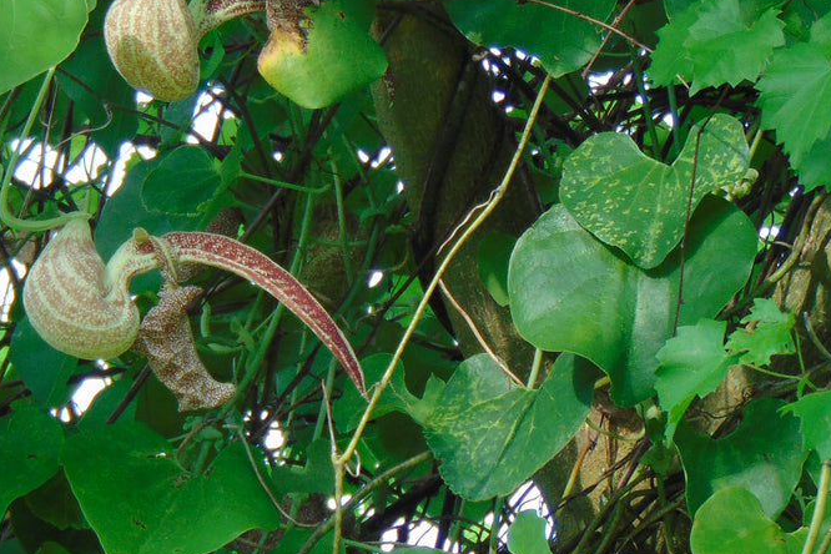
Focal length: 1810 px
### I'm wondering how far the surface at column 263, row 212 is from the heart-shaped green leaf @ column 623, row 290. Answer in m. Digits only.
0.219

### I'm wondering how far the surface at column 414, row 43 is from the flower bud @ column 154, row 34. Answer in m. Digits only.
0.146

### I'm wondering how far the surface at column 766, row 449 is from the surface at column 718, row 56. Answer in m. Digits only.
0.147

